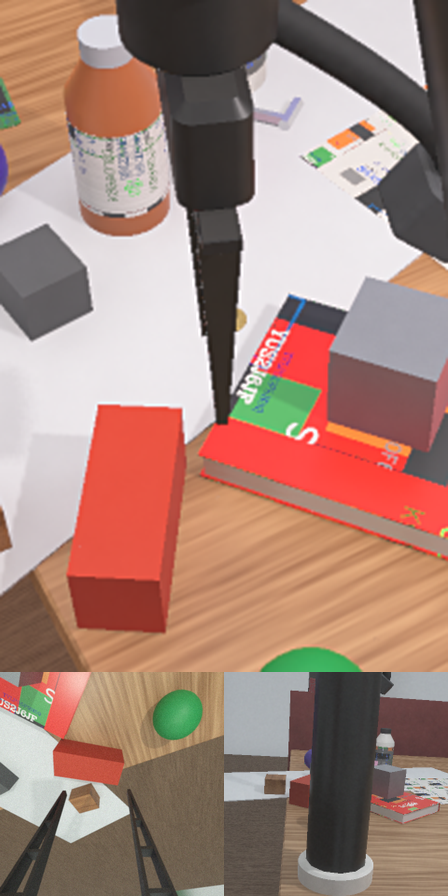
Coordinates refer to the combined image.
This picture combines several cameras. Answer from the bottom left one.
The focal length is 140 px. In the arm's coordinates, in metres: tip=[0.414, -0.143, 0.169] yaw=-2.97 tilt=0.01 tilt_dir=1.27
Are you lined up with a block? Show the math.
Block: pixel (87, 762)
Going straight down, the gripper lands at: (102, 730)
Gap right in the picture ~ -0.021 m
Gap up in the picture ~ -0.028 m
Picture right, in the arm's axes = (cos(yaw), sin(yaw)) = (cos(-2.97), sin(-2.97)) = (-0.985, -0.171)
Picture up, in the arm's axes = (-sin(yaw), cos(yaw)) = (0.171, -0.985)
Move = gap right * picture right + gap up * picture up = -0.021 * (-0.985, -0.171) + (-0.028) * (0.171, -0.985) = (0.016, 0.031) m
New position = tip + move = (0.414, -0.143) + (0.016, 0.031) = (0.430, -0.112) m
Distance to move = sqrt(0.016**2 + 0.031**2) = 0.035 m
Lined up (within 0.02 m)? 0.035 >= 0.02, so no
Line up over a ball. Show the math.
Ball: pixel (177, 714)
Going straight down, the gripper lands at: (102, 730)
Gap right in the picture ~ 0.084 m
Gap up in the picture ~ 0.033 m
Picture right, in the arm's axes = (cos(yaw), sin(yaw)) = (cos(-2.97), sin(-2.97)) = (-0.985, -0.171)
Picture up, in the arm's axes = (-sin(yaw), cos(yaw)) = (0.171, -0.985)
Move = gap right * picture right + gap up * picture up = 0.084 * (-0.985, -0.171) + 0.033 * (0.171, -0.985) = (-0.077, -0.047) m
New position = tip + move = (0.414, -0.143) + (-0.077, -0.047) = (0.337, -0.190) m
Distance to move = sqrt((-0.077)**2 + (-0.047)**2) = 0.090 m
Lined up already (within 0.02 m)? 0.090 >= 0.02, so no
